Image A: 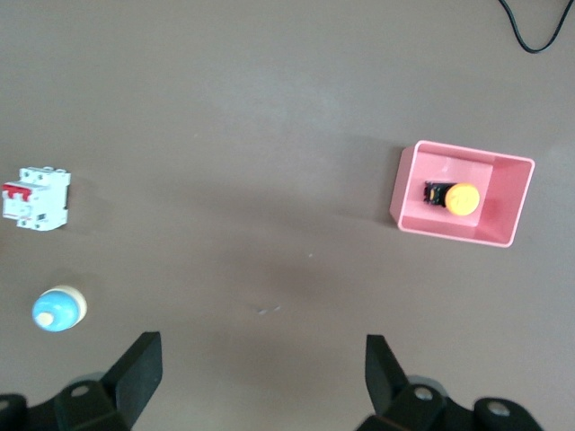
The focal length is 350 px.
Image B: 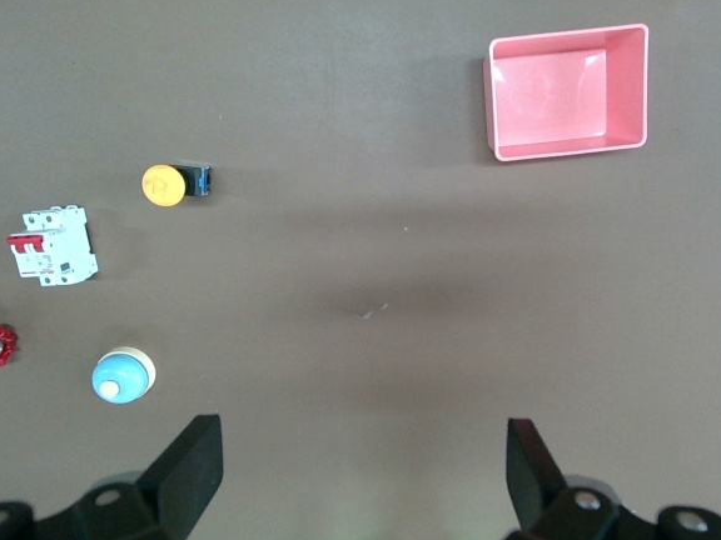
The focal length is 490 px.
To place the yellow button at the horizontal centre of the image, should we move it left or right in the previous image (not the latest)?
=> left
